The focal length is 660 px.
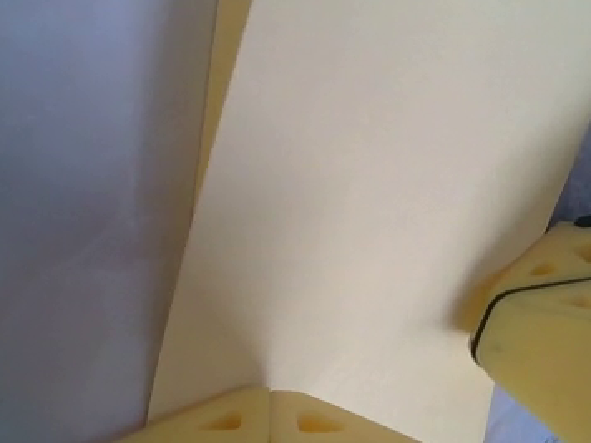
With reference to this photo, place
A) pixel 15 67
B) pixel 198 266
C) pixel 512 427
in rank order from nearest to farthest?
1. pixel 15 67
2. pixel 198 266
3. pixel 512 427

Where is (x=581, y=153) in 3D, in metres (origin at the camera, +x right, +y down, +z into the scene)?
(0.070, -0.017, 0.161)

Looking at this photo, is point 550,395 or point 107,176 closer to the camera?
point 107,176

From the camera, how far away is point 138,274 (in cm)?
7.5

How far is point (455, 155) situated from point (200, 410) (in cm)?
5.9

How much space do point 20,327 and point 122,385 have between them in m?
0.02

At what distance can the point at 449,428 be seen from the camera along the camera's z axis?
145mm

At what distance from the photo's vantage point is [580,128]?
137mm

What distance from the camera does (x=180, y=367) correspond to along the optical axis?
83 millimetres

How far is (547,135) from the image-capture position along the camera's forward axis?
0.13 m

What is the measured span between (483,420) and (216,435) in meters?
0.10

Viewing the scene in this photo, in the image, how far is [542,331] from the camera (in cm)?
11.7

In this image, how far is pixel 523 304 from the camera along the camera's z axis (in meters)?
0.12

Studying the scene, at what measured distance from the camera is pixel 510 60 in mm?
112

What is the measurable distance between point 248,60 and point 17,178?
0.097 feet

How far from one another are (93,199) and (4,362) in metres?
0.02

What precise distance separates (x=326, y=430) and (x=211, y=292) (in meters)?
0.02

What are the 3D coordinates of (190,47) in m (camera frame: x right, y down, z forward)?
(-0.012, -0.019, 0.071)

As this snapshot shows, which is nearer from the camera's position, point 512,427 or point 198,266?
point 198,266

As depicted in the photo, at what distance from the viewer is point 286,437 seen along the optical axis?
0.253 ft

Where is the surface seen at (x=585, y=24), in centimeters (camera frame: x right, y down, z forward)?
(5.4, -3.7, 12.3)

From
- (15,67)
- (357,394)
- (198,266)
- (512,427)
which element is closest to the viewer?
(15,67)

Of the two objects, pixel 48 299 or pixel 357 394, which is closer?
pixel 48 299
